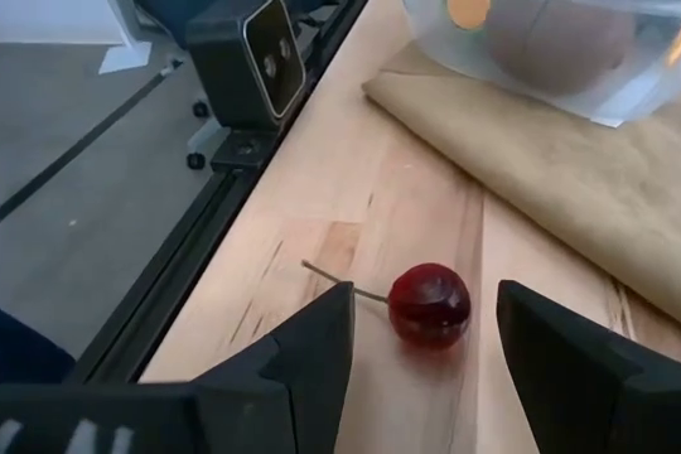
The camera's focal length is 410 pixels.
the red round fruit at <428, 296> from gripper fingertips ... 0.002 metres
